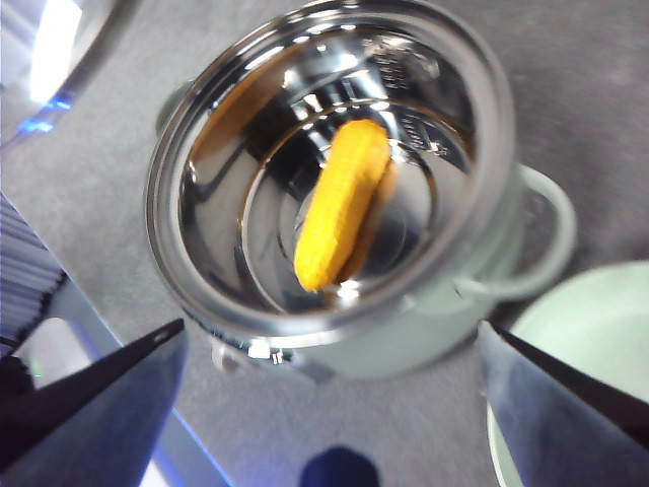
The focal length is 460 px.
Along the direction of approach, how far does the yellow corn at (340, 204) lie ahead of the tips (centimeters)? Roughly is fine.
Approximately 18 cm.

